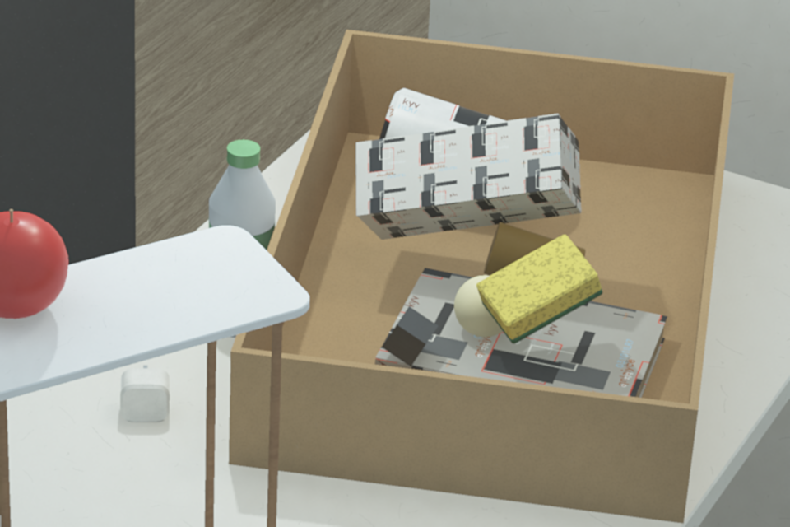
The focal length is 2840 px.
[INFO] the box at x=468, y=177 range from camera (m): 2.63
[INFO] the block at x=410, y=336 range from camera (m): 2.56
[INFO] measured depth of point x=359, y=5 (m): 5.13
